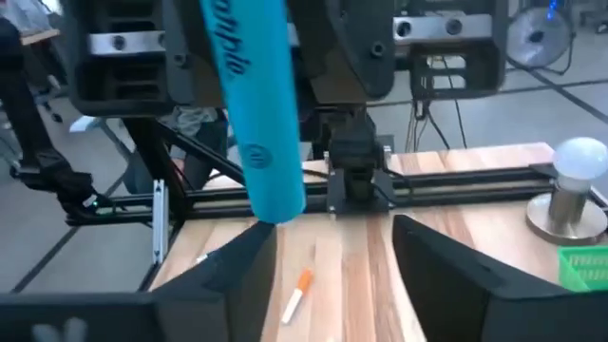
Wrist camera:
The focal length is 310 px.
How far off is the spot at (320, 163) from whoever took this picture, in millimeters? 720 mm
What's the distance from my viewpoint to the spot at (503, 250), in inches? 18.3 in
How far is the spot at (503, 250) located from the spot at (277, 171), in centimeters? 50.8 cm
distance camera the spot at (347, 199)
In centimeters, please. 57.6 cm
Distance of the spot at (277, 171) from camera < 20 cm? yep
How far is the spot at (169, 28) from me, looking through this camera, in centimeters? 11.9 cm
